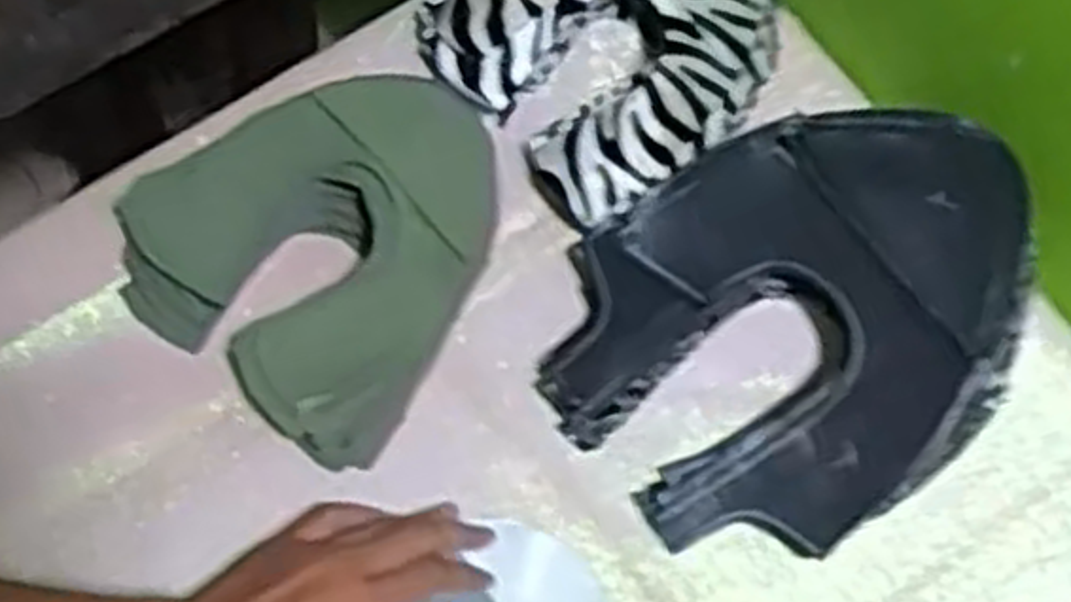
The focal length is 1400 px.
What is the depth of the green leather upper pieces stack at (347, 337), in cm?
72.4
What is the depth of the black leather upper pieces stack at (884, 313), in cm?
69.3
